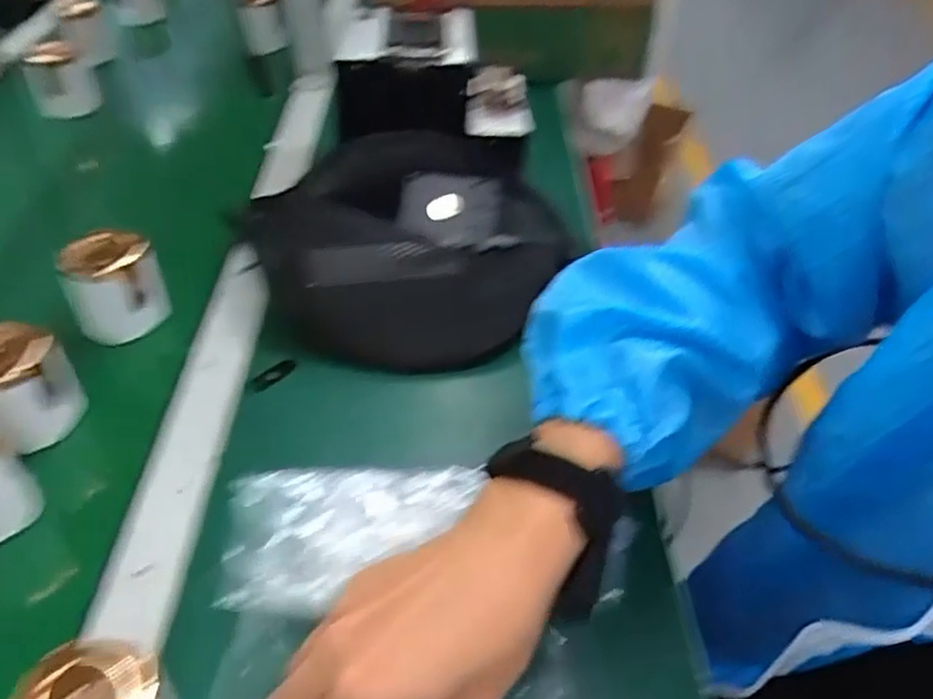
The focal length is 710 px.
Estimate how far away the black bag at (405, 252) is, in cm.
60.1
